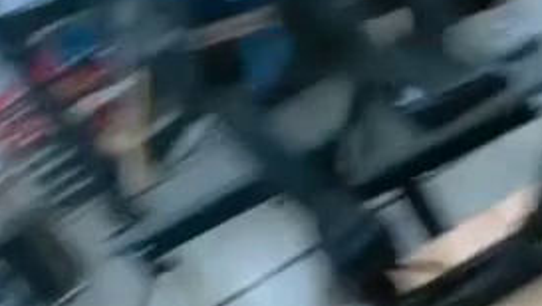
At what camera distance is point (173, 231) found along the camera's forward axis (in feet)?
3.49

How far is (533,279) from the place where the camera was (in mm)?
625

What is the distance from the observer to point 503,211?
0.73 m

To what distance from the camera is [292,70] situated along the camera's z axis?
1.082ft

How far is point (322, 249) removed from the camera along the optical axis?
2.043 feet

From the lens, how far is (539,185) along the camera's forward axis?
61.4cm

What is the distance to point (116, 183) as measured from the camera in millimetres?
1075

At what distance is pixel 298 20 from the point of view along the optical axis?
315 millimetres
